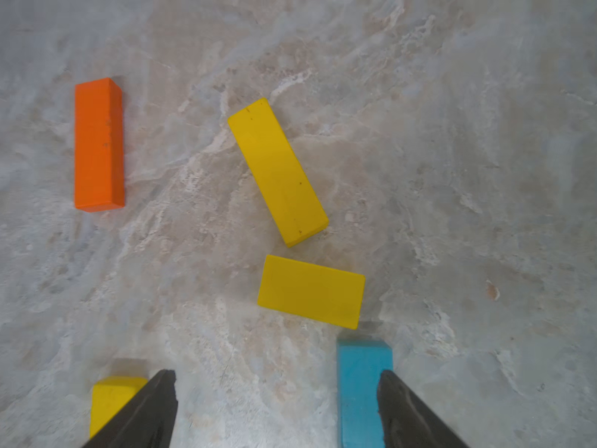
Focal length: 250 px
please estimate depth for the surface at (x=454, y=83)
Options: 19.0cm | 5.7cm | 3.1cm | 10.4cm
19.0cm
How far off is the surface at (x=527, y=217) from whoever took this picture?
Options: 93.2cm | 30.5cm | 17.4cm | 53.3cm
17.4cm
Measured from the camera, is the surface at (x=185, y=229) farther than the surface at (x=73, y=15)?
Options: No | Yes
No
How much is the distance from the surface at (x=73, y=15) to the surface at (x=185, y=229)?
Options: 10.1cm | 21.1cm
21.1cm
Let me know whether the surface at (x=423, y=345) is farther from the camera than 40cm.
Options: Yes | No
No
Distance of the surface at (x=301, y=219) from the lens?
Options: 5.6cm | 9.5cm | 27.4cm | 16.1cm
16.1cm
